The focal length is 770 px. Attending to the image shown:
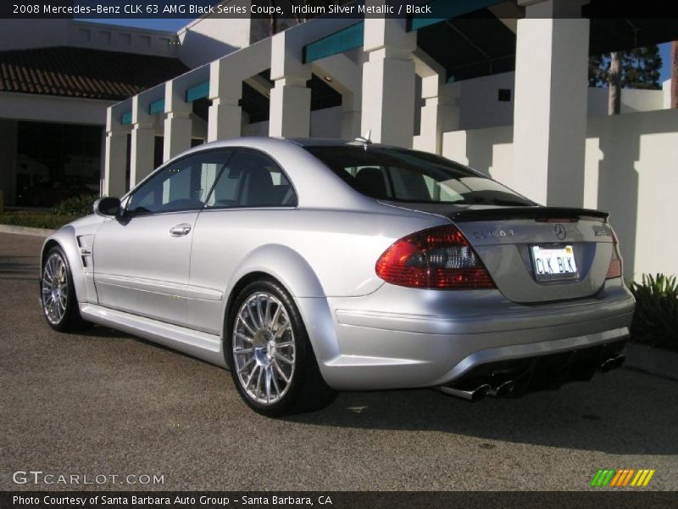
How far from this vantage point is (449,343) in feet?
11.4

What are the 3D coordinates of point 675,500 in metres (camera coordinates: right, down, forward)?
(1.39, 1.02, 3.20)

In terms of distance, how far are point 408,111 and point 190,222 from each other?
19.6ft

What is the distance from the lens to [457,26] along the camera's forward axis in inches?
494

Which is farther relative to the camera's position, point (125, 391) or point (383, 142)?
point (383, 142)

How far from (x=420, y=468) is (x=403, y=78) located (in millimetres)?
7389

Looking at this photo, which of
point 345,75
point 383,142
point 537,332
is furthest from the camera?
point 345,75

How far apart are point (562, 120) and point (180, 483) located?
18.4 ft

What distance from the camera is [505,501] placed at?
10.3 ft

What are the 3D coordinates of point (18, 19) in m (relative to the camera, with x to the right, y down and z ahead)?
(-14.47, -10.61, 34.91)

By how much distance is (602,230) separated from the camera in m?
4.19

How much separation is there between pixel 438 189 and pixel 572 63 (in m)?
3.80

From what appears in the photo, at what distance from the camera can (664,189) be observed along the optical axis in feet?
25.9

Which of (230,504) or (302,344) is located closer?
(230,504)

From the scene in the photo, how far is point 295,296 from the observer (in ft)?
12.8

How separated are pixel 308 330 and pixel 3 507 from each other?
1557 millimetres

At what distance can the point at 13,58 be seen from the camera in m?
32.9

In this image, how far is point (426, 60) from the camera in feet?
44.9

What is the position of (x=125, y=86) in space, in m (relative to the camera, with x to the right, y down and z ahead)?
(-8.75, -6.87, 31.78)

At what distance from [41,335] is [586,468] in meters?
4.52

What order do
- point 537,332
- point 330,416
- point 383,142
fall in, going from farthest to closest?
point 383,142
point 330,416
point 537,332

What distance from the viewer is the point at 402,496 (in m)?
3.16

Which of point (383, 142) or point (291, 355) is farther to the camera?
point (383, 142)
